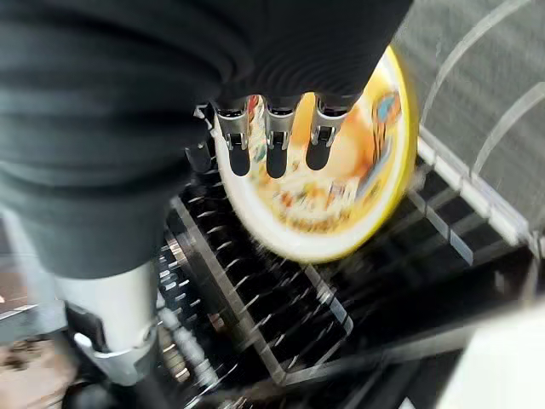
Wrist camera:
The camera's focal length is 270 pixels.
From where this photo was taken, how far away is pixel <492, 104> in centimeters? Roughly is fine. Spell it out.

Forty-six centimetres.

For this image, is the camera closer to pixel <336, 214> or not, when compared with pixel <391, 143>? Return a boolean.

False

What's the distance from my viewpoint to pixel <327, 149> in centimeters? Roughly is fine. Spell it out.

Sixteen centimetres.

